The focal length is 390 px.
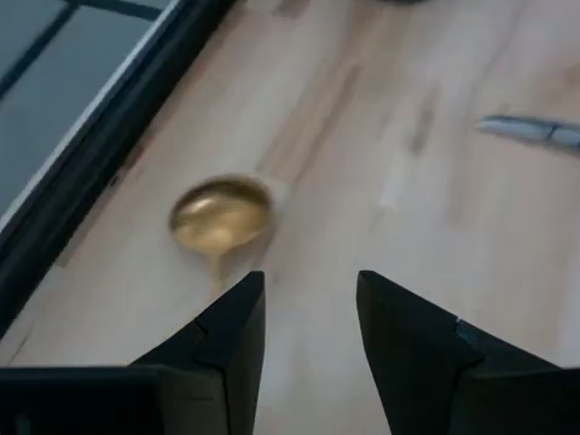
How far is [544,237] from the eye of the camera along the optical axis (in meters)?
0.18

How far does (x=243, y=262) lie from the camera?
18.3cm

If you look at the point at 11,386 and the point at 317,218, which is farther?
the point at 317,218

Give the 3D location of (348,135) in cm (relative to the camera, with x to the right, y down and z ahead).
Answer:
(3.1, -4.3, 20.8)

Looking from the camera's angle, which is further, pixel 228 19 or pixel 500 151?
pixel 228 19

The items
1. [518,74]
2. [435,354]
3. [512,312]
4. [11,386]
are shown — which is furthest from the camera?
[518,74]

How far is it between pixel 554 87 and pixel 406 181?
0.319 ft

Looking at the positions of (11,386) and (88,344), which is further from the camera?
(88,344)

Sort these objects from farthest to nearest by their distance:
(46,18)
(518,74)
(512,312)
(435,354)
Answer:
1. (46,18)
2. (518,74)
3. (512,312)
4. (435,354)

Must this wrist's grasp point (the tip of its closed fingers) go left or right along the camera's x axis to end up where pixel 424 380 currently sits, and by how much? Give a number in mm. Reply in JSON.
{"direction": "right", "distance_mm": 18}

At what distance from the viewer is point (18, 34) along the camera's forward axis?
1.56 meters

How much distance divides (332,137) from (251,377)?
0.497 ft

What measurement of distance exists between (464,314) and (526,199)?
6.4 cm

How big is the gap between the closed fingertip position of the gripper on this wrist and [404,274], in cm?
7.8

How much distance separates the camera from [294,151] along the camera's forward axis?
20.7 centimetres

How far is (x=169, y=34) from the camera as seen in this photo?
0.770 feet

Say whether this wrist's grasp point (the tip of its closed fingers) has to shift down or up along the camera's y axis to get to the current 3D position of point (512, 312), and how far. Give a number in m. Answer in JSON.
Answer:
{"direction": "down", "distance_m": 0.019}

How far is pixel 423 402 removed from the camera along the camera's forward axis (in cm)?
7.0

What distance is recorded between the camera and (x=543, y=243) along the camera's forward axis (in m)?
0.17

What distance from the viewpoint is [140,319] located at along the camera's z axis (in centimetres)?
17.6

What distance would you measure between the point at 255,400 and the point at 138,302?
112mm

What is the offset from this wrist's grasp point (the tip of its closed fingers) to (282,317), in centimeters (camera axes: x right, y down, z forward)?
(-1.0, 2.3, 6.1)

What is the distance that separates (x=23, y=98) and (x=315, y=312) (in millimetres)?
1662

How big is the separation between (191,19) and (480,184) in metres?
0.19

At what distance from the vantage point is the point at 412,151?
200mm

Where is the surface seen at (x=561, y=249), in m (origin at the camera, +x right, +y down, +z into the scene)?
(0.118, 0.014, 0.173)

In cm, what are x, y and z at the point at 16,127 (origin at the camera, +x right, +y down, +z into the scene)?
(-97.6, -32.1, 135.0)
